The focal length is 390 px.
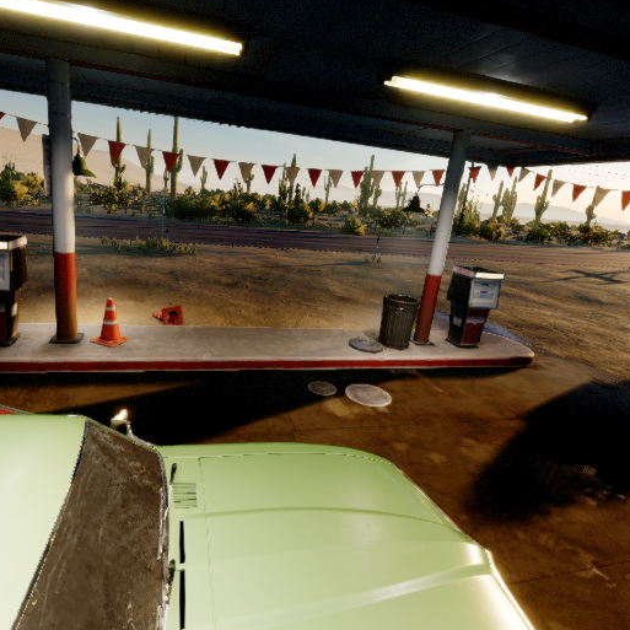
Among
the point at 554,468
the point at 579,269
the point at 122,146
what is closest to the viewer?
the point at 554,468

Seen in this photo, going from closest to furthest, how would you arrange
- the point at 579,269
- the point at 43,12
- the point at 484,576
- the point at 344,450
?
1. the point at 484,576
2. the point at 344,450
3. the point at 43,12
4. the point at 579,269

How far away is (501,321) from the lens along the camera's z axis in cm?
1097

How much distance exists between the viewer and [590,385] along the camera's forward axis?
7.60m

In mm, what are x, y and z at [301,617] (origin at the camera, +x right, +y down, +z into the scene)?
(-66, 1270, 1720)

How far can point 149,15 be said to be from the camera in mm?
3443

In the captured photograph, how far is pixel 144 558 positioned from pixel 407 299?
6.56m

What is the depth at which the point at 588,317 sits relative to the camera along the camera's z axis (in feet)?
41.3

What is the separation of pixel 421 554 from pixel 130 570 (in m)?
1.45

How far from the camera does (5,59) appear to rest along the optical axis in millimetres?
5602

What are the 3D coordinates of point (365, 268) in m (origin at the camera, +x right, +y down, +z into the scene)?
(1.88, -1.83, 15.30)

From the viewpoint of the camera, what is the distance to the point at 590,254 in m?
31.0

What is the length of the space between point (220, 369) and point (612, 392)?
22.4 ft

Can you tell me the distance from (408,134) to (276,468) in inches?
324

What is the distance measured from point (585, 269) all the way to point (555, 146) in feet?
58.5

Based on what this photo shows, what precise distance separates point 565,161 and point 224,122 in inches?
284

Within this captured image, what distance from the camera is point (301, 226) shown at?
29.6 meters

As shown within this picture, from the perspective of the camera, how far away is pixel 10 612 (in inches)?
45.7

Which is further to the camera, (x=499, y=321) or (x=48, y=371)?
(x=499, y=321)

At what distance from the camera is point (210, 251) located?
1482cm

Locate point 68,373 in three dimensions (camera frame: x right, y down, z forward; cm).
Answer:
(-345, 82, 524)

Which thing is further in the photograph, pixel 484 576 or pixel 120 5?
pixel 120 5

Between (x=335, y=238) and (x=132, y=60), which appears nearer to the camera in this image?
(x=132, y=60)
